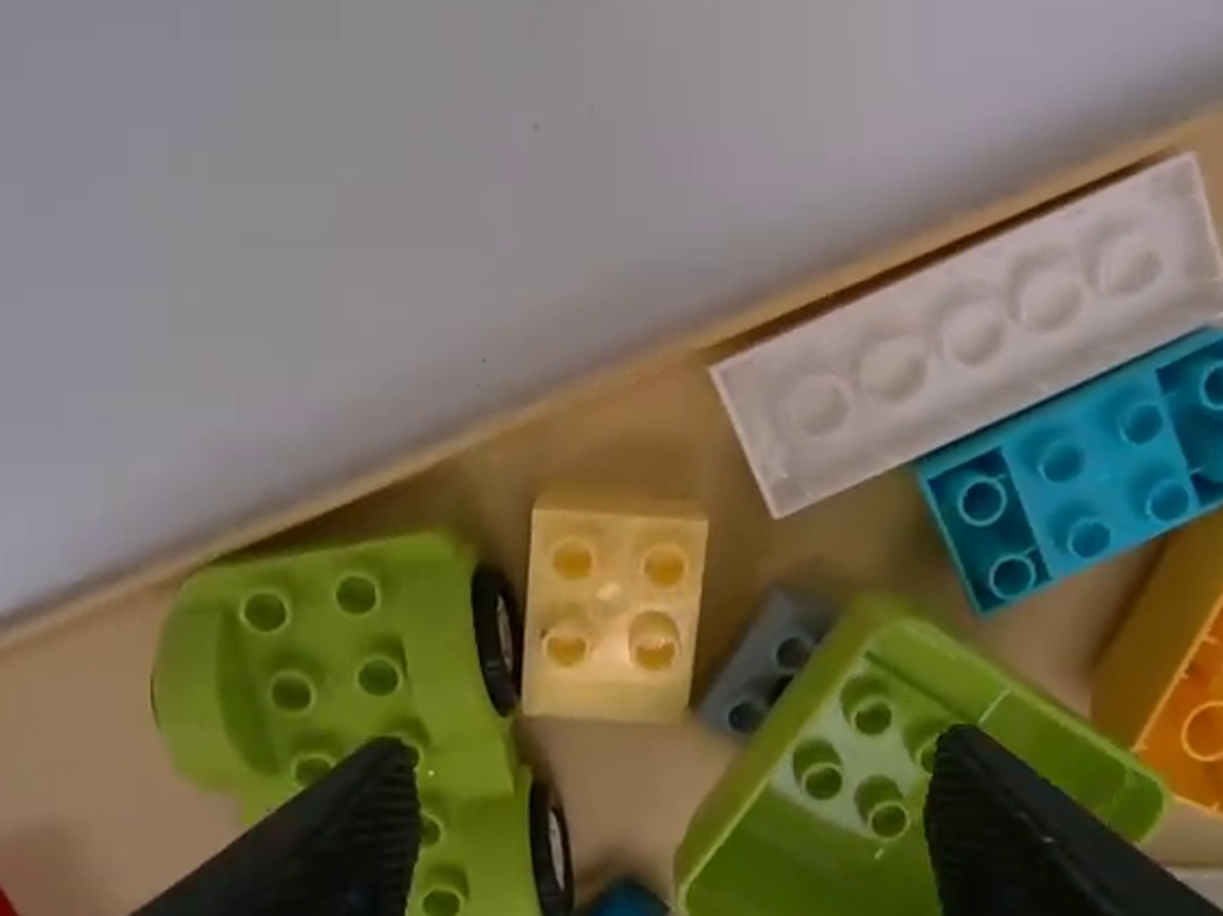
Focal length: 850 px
the pale yellow block @ (618,561) aperture needed - 32 mm
depth of the pale yellow block @ (618,561) - 159 mm
range to the green box block @ (801,864) - 158 mm
